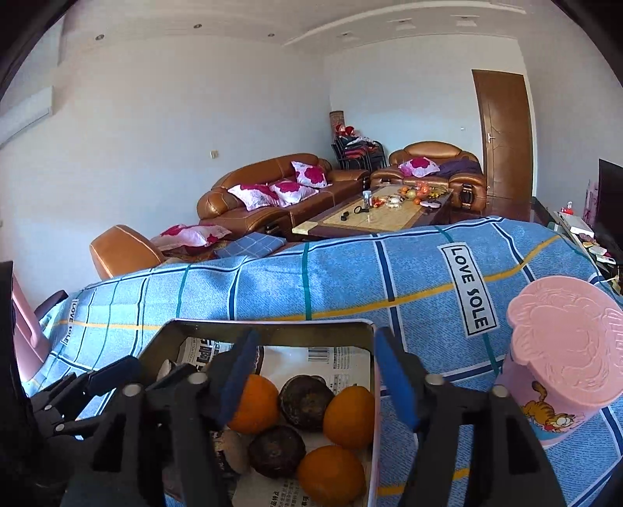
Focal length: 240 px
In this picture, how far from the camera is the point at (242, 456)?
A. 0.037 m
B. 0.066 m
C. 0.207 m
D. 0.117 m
D
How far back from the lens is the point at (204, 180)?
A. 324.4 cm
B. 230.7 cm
B
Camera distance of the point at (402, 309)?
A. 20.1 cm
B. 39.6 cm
A
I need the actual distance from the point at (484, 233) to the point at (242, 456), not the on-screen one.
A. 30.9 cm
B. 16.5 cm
A
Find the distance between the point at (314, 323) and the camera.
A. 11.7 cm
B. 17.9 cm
B
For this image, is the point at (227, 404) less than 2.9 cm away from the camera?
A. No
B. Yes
A
